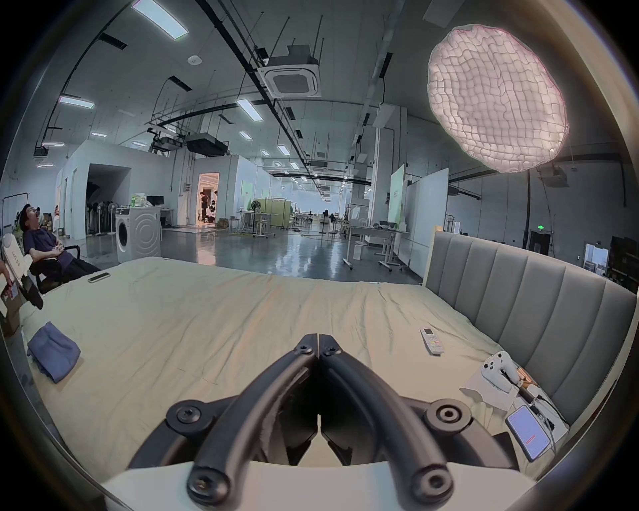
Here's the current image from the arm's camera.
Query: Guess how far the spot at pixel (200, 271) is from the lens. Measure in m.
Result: 0.94
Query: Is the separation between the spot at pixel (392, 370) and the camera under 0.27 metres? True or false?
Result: false
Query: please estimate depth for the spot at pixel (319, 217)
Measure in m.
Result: 7.07
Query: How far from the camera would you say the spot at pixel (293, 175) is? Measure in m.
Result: 6.97
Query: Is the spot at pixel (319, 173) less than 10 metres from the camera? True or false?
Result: true
